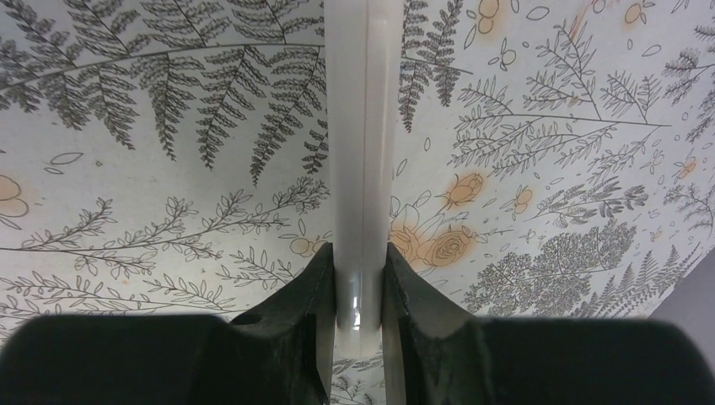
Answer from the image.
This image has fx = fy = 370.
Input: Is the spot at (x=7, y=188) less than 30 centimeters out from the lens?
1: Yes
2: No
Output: 1
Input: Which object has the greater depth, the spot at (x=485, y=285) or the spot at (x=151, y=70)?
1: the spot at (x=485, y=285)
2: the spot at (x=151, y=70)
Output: 1
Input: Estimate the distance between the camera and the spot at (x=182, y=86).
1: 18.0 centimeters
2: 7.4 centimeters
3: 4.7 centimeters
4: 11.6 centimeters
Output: 4
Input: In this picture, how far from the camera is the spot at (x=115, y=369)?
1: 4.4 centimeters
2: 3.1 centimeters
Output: 2
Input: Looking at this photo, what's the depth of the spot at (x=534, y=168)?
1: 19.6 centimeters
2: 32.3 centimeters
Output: 1
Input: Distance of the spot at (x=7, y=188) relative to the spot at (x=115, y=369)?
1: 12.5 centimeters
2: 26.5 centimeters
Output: 1
